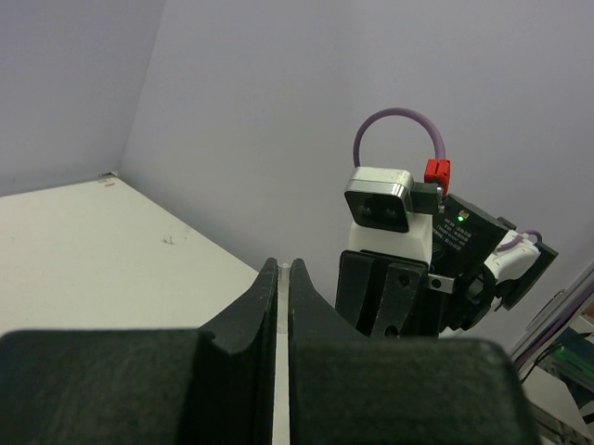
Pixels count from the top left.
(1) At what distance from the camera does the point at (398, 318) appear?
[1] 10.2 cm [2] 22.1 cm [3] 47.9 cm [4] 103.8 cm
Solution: [2] 22.1 cm
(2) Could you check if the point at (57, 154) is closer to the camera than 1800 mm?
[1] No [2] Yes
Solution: [2] Yes
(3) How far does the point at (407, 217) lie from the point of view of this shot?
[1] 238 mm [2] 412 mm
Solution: [1] 238 mm
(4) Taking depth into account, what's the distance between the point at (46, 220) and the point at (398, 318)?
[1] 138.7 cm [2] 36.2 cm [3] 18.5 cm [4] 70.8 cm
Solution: [4] 70.8 cm
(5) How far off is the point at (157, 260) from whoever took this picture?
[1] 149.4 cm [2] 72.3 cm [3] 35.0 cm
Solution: [2] 72.3 cm
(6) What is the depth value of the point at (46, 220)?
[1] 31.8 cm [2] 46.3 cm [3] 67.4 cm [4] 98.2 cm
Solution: [3] 67.4 cm
